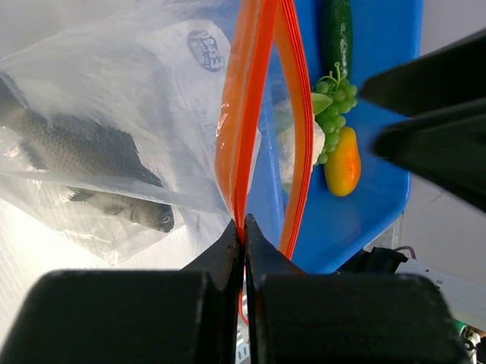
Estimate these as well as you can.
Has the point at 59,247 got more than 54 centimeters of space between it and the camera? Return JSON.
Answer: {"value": false}
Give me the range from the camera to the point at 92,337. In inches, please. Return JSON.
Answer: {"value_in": 1.2}
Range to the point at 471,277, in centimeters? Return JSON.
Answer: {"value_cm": 72.6}
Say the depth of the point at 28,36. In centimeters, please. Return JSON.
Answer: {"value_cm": 24.2}
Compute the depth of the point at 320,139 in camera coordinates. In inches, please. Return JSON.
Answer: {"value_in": 14.5}
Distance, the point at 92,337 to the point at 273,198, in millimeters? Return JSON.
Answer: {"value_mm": 272}
